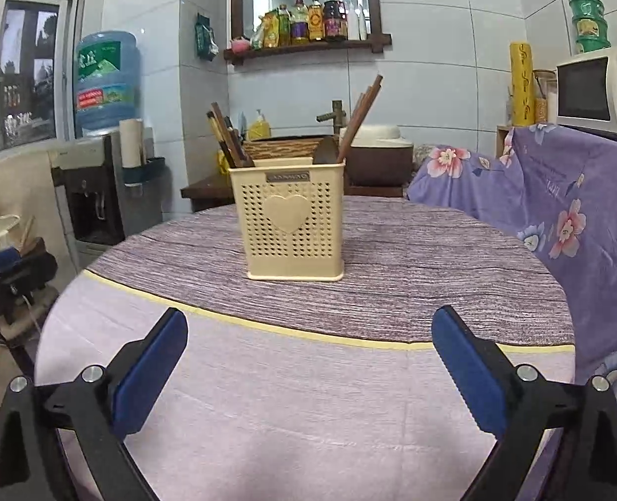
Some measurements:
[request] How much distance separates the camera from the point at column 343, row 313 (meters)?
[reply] 0.338 meters.
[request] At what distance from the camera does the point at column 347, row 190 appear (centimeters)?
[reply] 91.8 centimeters.
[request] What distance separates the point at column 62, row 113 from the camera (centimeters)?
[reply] 87.9 centimeters.
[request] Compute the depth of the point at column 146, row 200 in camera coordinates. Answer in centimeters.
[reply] 108.0 centimeters.
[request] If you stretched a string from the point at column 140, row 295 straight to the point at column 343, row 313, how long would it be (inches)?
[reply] 10.8 inches.
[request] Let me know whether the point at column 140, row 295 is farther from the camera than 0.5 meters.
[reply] No.
